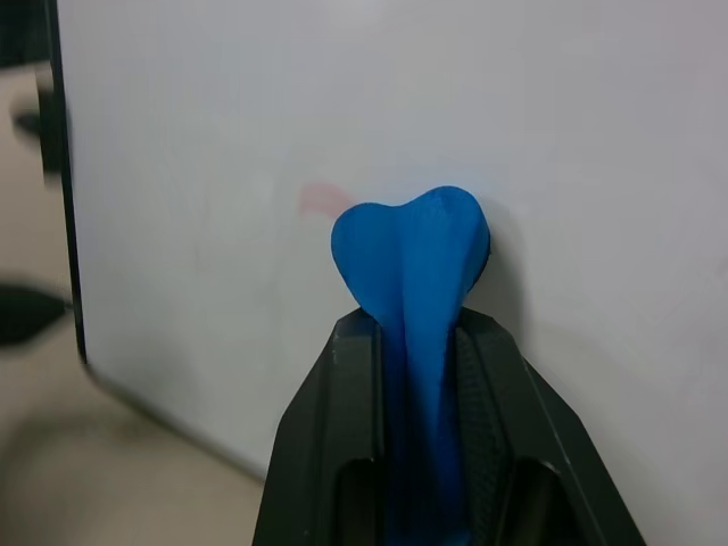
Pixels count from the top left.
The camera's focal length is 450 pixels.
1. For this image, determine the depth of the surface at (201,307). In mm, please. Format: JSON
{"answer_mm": 151}
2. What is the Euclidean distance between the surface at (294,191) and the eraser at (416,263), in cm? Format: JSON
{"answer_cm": 4.6}
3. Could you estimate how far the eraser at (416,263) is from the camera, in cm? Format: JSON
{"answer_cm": 8.8}
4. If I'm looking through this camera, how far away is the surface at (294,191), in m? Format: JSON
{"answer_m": 0.119}
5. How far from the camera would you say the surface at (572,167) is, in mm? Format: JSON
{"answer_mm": 86}
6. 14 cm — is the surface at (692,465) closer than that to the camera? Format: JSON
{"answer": true}
